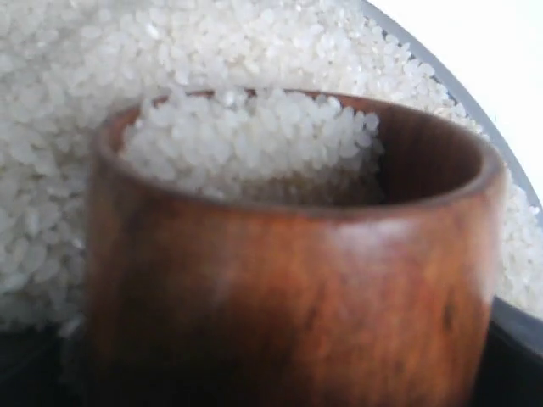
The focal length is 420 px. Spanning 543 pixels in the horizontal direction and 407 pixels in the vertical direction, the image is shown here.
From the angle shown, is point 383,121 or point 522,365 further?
point 383,121

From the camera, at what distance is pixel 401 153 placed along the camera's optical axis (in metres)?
0.104

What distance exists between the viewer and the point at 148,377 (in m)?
0.062

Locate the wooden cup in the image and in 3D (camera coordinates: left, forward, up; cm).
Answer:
[288,288], at (-0.2, 5.4, -1.3)

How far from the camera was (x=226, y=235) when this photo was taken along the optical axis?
0.174ft

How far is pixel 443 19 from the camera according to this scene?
18.8 cm

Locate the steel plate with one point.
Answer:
(475,106)

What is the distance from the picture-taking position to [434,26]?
0.185 m

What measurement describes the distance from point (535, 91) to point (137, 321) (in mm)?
203

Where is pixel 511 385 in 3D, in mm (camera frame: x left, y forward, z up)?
(-42, 73, -34)

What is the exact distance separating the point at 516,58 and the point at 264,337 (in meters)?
0.198

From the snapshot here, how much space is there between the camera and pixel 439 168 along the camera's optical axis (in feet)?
0.306

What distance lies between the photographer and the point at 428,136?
98mm

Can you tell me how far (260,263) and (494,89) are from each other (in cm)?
17.4

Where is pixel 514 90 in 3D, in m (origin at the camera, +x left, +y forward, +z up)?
(-0.109, 0.189, 0.043)

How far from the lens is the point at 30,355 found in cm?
6.7

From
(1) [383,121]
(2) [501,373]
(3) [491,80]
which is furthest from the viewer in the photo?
(3) [491,80]

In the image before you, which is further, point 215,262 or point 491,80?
point 491,80
